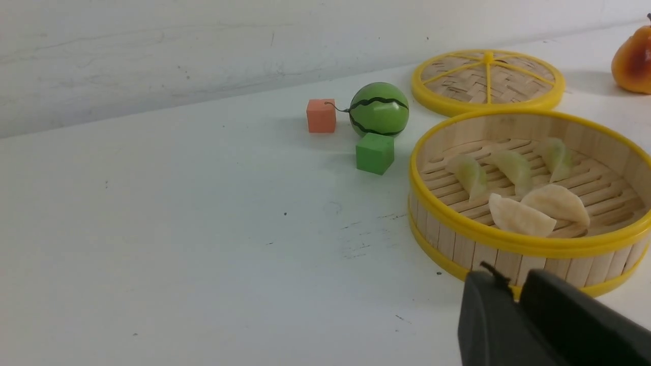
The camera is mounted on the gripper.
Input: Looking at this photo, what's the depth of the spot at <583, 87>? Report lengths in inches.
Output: roughly 27.1 inches
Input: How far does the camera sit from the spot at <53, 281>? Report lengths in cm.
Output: roughly 45.1 centimetres
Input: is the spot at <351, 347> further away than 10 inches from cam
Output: yes
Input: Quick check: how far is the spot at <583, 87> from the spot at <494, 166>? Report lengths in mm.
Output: roughly 311 millimetres
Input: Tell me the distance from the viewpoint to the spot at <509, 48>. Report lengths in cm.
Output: roughly 83.0 centimetres
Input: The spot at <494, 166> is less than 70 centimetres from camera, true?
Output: yes
